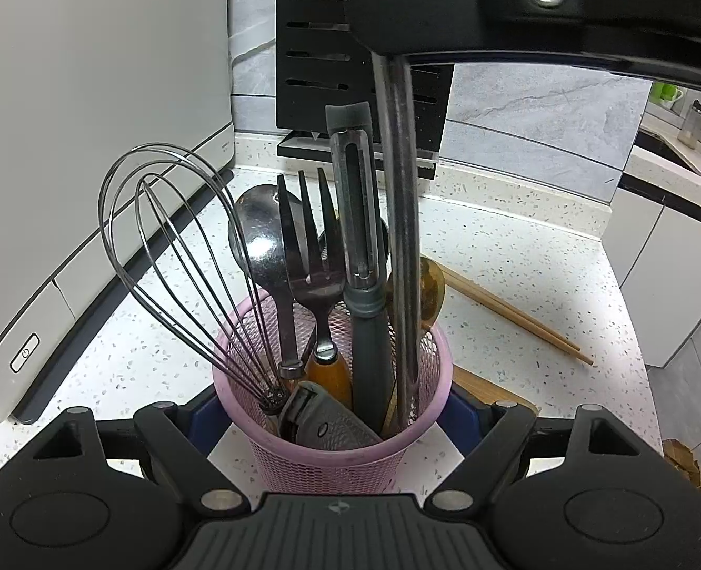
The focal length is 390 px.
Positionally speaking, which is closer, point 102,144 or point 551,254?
point 102,144

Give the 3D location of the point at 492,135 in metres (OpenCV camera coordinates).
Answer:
(0.119, -0.125, 0.293)

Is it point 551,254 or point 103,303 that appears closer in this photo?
point 103,303

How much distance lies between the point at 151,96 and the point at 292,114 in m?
0.11

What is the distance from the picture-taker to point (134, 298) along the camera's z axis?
0.21 meters

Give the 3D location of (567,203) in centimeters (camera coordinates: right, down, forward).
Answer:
(19.6, -7.3, 30.7)

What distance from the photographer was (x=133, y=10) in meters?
0.18

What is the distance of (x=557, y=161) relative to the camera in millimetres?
298

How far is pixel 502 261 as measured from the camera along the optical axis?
291mm

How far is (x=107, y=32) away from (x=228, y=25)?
0.15 m

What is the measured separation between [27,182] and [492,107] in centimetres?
32.8

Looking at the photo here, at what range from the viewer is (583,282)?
11.12 inches

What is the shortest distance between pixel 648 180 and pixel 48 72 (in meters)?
0.86

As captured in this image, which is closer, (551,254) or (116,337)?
(116,337)

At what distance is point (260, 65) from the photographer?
12.30 inches

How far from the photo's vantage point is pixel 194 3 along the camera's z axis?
0.24 m

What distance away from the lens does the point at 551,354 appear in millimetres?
216

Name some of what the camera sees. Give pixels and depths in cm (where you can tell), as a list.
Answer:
- counter [520, 235]: 32.5 cm
- gold spoon [434, 283]
- pink basket [336, 461]
- grey peeler [363, 277]
